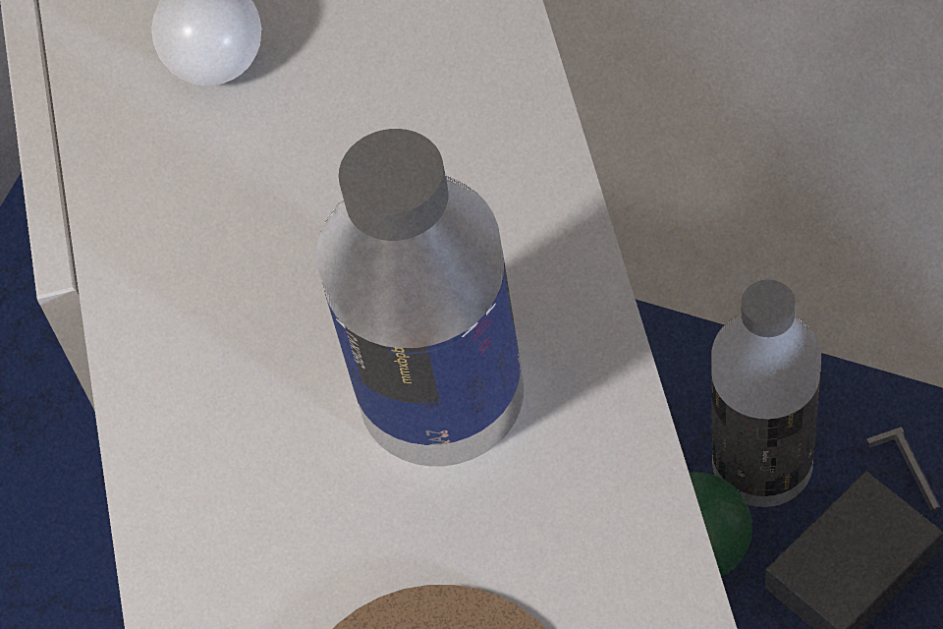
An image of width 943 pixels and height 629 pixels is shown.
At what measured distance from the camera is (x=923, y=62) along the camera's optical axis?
98.06 inches

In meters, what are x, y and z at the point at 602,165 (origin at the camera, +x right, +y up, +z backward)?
(0.153, 0.174, -2.459)

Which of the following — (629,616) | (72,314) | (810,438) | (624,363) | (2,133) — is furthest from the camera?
(2,133)

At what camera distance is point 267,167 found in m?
0.761

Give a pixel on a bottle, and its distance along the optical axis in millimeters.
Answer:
(420,303), 612 millimeters

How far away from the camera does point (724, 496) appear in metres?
1.258

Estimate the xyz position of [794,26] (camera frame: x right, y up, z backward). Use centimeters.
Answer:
(38.9, 34.7, -253.9)

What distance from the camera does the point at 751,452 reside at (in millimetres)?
1262

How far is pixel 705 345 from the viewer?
1.386 metres

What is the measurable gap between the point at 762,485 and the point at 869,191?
1168 mm

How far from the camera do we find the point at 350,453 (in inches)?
27.39

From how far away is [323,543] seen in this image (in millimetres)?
679

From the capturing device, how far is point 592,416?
69.4 centimetres

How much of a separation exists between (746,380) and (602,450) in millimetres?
529

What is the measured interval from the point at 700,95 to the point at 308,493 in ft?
6.118

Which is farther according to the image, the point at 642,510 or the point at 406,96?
the point at 406,96

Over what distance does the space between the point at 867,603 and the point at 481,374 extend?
0.658 m

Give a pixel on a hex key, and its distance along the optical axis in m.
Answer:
(910, 461), 1.320 m

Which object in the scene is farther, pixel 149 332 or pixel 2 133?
pixel 2 133
